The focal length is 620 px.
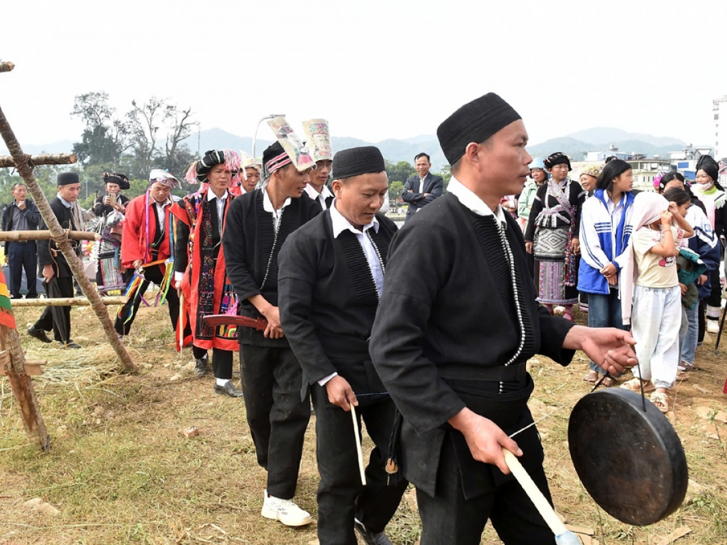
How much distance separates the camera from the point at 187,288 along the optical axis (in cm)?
592

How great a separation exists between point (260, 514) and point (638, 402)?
2536 millimetres

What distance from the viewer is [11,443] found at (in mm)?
4584

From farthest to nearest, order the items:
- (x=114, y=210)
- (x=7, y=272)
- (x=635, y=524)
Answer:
(x=7, y=272)
(x=114, y=210)
(x=635, y=524)

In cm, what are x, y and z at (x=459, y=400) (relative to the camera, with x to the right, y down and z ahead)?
(29, 39, 188)

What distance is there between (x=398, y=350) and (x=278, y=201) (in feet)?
6.90

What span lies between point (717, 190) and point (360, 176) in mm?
6488

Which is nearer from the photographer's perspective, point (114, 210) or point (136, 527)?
point (136, 527)

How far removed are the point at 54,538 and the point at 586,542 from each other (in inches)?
114

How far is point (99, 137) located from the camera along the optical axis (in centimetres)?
4954

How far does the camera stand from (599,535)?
11.0 ft

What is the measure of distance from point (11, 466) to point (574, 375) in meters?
5.10

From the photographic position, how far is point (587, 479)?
210 centimetres

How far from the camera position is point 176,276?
606 centimetres

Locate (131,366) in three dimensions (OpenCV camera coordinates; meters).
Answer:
(-2.31, 0.94, 6.13)

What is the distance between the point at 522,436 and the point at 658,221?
3.81 meters

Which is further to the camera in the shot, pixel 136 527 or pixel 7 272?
pixel 7 272

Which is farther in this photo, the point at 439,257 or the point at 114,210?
the point at 114,210

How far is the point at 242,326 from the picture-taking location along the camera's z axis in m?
3.71

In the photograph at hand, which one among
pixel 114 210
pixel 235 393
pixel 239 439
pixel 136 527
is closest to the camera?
pixel 136 527

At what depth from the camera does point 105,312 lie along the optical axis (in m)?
5.38

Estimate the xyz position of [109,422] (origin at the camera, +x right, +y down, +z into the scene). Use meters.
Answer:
(-2.11, 1.25, 5.12)

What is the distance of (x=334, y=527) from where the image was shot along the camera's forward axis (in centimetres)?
289
